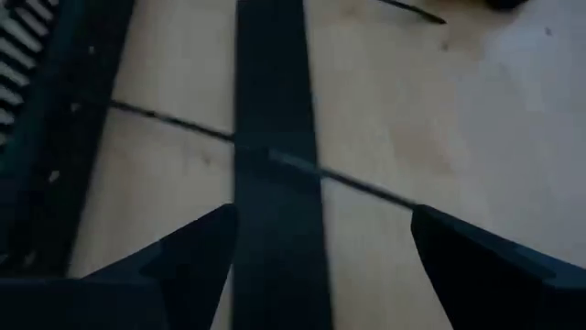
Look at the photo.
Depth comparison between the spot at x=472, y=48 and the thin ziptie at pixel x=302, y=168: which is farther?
The spot at x=472, y=48 is deeper.
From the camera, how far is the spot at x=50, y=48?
Roughly 18.2 centimetres.
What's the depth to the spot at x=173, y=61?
Estimated at 21.8 centimetres.
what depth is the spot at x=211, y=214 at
Looks like 9.5 centimetres.
